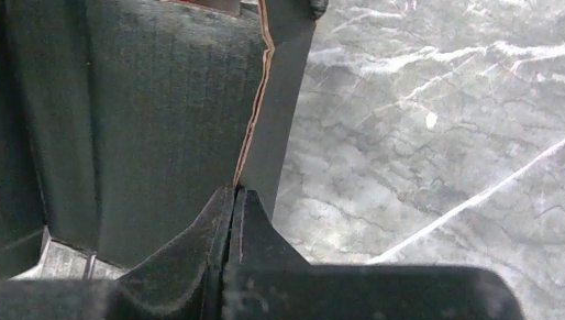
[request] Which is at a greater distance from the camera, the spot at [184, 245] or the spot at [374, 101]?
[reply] Given the spot at [184, 245] and the spot at [374, 101], the farther one from the lens is the spot at [374, 101].
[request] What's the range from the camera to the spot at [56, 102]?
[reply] The spot at [56, 102] is at a depth of 0.161 m.
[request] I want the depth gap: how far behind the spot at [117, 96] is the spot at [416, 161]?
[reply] The extra depth of the spot at [416, 161] over the spot at [117, 96] is 0.029 m.
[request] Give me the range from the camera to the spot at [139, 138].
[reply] The depth at the spot at [139, 138] is 0.161 m.
